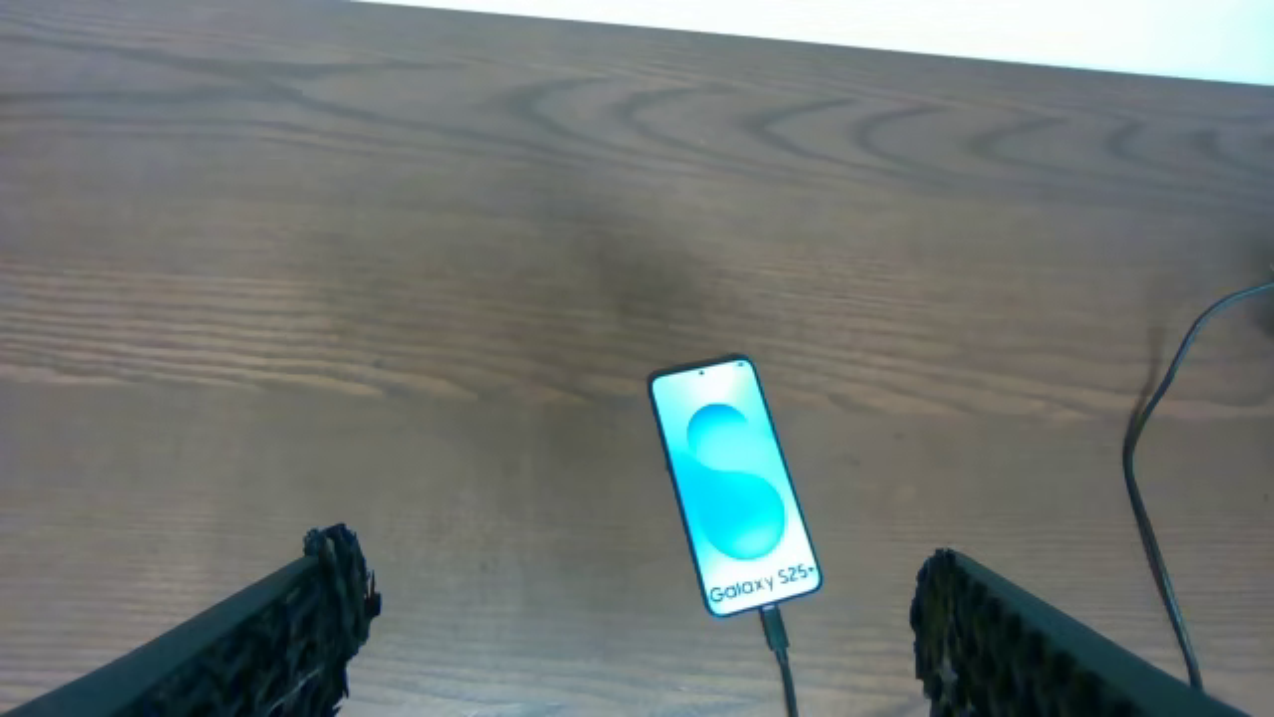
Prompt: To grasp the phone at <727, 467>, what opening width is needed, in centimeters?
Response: 7.4

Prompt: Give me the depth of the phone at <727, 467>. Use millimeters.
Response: 422

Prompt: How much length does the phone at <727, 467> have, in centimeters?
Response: 16.0

